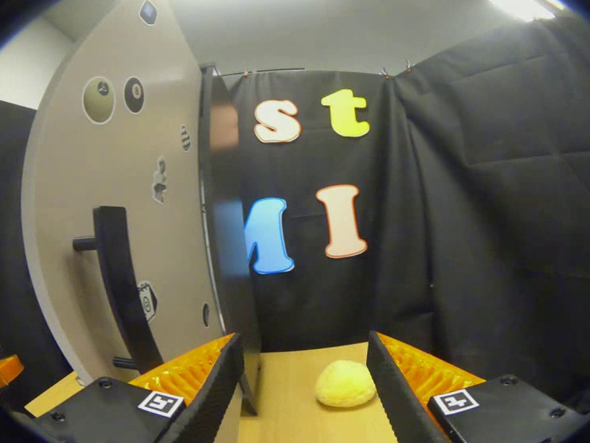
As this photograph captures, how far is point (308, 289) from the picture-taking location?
3.022 ft

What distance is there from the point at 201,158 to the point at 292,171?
0.59 meters

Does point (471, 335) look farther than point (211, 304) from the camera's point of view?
Yes

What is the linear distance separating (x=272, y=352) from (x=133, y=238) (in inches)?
35.14

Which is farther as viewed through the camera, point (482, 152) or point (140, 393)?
point (482, 152)

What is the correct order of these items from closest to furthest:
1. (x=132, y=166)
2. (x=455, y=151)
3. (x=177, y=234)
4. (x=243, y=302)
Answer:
(x=132, y=166) → (x=177, y=234) → (x=243, y=302) → (x=455, y=151)

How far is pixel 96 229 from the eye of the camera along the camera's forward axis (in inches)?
4.48

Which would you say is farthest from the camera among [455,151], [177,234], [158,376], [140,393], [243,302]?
[455,151]

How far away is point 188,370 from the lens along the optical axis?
0.09 m

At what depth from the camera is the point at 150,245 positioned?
0.23 m

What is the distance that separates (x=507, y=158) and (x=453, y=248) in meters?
0.40

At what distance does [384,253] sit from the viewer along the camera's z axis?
3.119 ft

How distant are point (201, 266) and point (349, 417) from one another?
55.6 centimetres

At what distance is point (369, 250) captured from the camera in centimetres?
96.1

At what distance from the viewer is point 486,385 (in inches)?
2.18

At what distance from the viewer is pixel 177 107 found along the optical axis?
12.26 inches

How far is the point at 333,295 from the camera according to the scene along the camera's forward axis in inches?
36.60

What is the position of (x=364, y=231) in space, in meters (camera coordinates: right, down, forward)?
(0.270, 0.043, 0.966)

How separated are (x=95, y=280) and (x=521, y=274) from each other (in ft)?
3.00

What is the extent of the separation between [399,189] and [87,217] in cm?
101.2

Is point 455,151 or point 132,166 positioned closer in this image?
point 132,166

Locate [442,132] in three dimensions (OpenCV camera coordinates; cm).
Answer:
(55.0, -38.9, 79.6)

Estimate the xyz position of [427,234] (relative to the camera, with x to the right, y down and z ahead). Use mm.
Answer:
(495, 51, 859)
